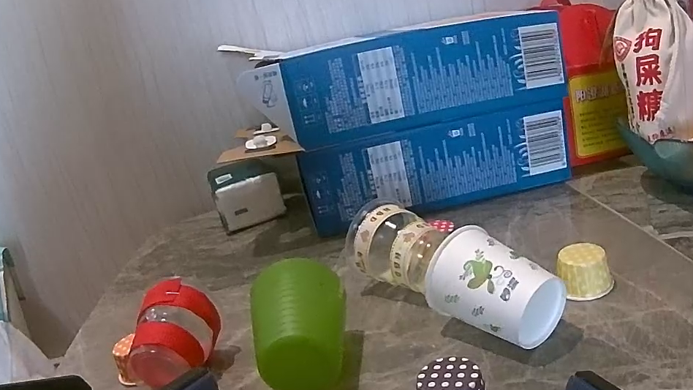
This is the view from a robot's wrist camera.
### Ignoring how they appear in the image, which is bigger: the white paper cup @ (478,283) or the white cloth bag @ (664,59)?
the white cloth bag

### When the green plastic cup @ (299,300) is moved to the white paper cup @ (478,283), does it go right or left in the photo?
right

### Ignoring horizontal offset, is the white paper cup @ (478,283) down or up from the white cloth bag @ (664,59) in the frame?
down

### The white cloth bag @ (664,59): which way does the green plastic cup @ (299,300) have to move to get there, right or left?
right

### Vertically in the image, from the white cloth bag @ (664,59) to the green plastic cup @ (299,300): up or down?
down

